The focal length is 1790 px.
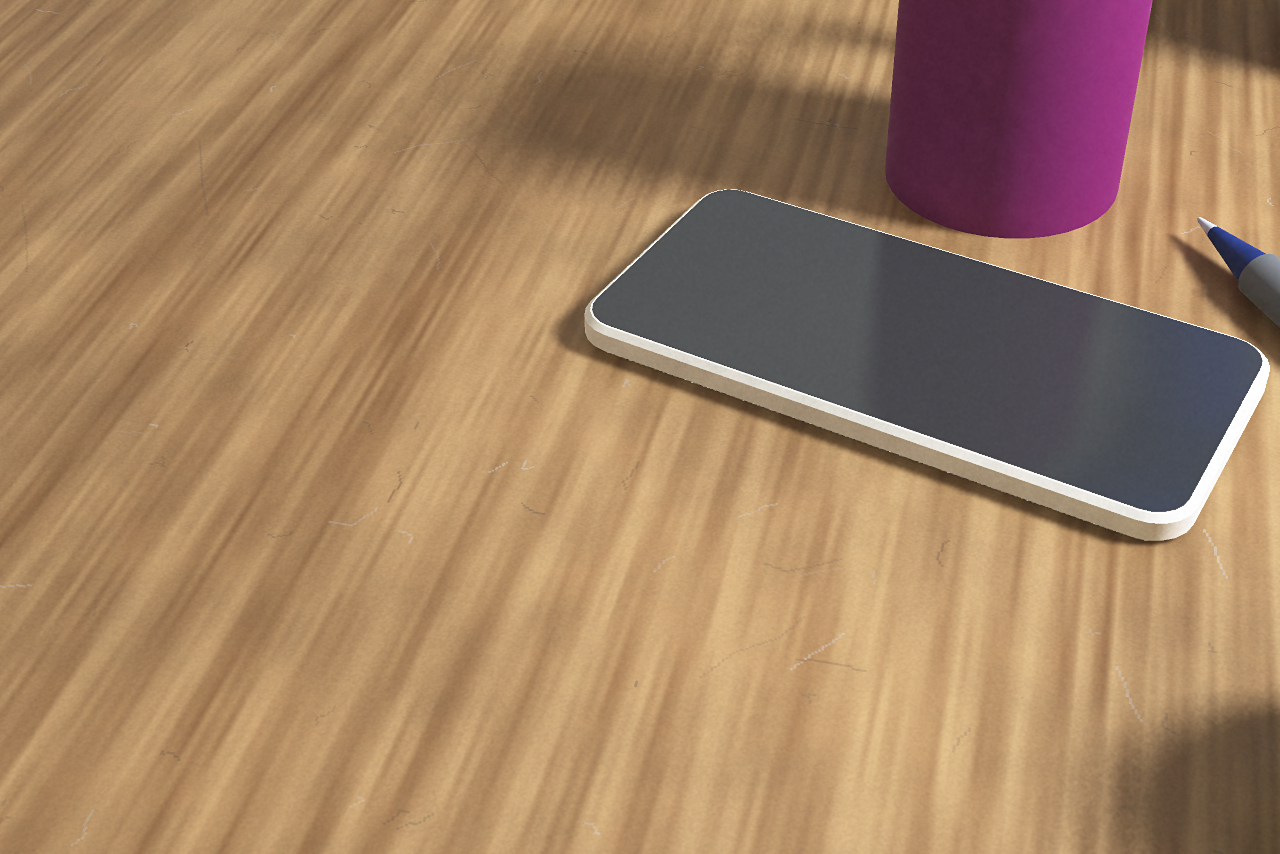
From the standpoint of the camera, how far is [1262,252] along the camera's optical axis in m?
0.455

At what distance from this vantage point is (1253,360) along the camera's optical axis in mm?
425

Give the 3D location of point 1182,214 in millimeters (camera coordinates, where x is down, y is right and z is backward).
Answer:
(-58, 149, -490)

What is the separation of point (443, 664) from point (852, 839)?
3.58 inches

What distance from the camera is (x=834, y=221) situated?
47.4 centimetres

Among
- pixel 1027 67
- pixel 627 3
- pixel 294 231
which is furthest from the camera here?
pixel 627 3

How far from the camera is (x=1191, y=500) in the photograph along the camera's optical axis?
1.269ft

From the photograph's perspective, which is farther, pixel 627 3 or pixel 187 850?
pixel 627 3

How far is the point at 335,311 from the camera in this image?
46.0cm

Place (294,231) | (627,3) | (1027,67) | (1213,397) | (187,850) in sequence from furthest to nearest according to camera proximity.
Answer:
1. (627,3)
2. (294,231)
3. (1027,67)
4. (1213,397)
5. (187,850)

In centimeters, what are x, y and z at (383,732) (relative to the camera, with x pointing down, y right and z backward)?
(6.0, -5.0, -35.0)

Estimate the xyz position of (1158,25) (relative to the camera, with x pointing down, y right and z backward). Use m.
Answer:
(-0.130, 0.168, -0.577)

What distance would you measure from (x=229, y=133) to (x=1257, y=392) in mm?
301

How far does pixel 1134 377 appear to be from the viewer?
42.0cm

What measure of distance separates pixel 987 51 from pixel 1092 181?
0.052 metres

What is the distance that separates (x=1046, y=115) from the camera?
45.8 centimetres

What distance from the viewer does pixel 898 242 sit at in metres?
0.466

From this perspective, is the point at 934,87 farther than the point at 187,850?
Yes

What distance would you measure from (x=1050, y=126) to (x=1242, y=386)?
0.088m

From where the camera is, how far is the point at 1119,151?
0.481 meters

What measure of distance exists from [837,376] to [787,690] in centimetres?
9.4

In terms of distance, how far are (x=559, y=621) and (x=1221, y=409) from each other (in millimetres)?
162

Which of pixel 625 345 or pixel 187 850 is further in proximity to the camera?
pixel 625 345
